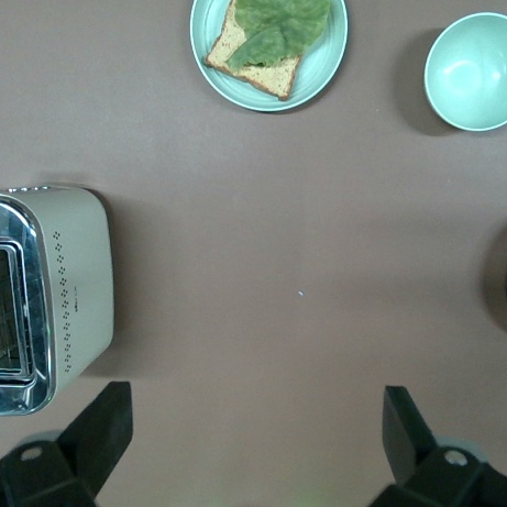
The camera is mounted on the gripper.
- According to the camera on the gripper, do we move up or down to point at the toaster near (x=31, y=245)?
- In the camera picture, the vertical way to aim at the toaster near (x=31, y=245) is up.
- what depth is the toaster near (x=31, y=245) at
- From the lens, the toaster near (x=31, y=245) is about 0.436 m away.
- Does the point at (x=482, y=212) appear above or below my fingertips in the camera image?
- In the camera image, the point at (x=482, y=212) is above the fingertips.
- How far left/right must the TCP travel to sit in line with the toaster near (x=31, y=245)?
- Measured left/right from the fingertips, the toaster near (x=31, y=245) sits 0.252 m to the left.
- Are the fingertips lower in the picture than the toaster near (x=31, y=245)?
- Yes.
